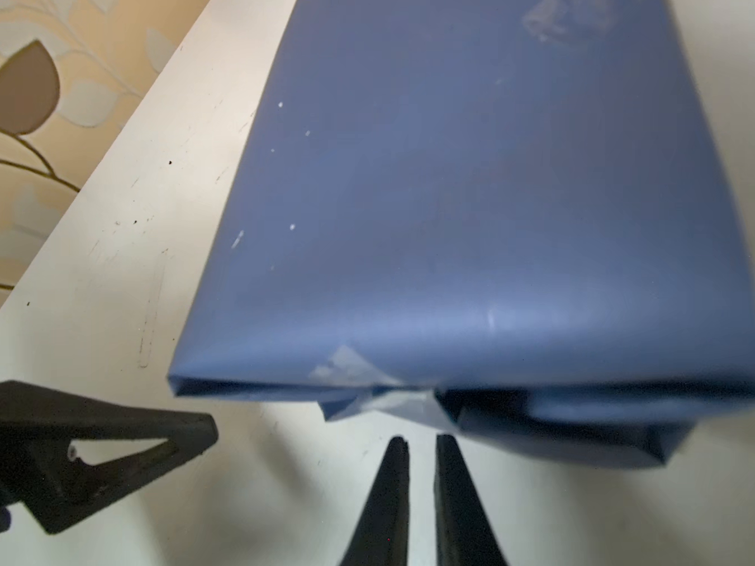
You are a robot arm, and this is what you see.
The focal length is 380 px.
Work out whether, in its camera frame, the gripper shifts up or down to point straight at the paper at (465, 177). Up
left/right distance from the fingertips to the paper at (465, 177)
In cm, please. 1.0 cm to the right
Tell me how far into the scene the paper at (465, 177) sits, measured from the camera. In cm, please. 7.6 cm
